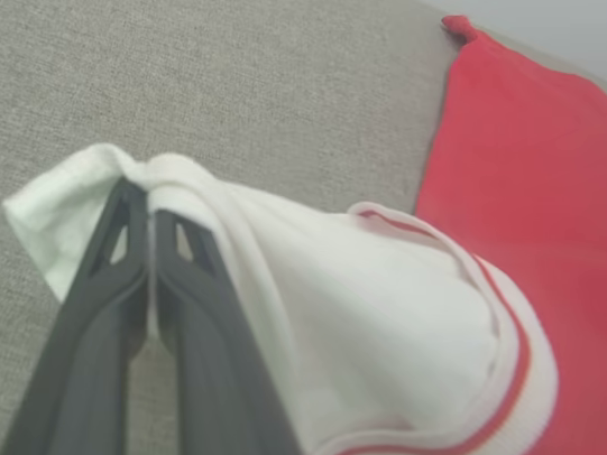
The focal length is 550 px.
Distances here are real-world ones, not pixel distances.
dist pixel <334, 154> to pixel <529, 80>? Round it. around 7 inches
What's the depth to pixel <581, 53>? Round it. around 27 inches
How far is pixel <587, 197> away from pixel <581, 53>? Round it. around 18 inches
For my depth test, please say which of pixel <529, 80> and pixel <485, 130> is the farther object. pixel <529, 80>
